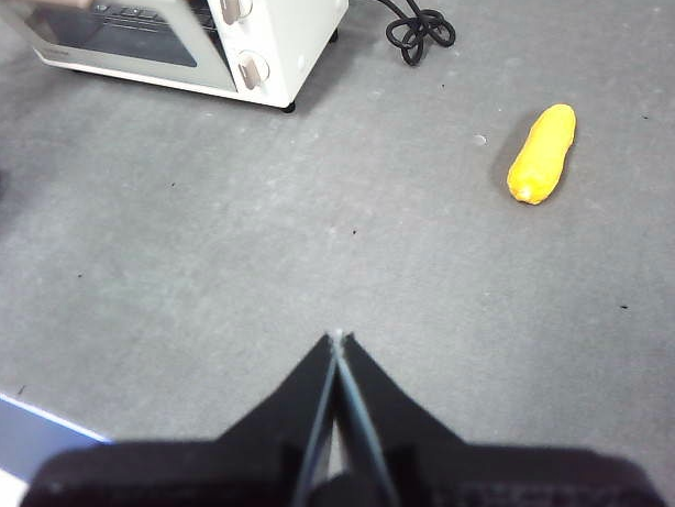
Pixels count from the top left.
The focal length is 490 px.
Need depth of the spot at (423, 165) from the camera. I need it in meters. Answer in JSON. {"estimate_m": 0.539}
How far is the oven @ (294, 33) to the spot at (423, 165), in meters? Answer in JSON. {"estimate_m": 0.198}
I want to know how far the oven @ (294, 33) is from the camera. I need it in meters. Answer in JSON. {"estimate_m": 0.529}
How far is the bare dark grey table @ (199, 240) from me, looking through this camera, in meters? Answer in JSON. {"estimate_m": 0.509}
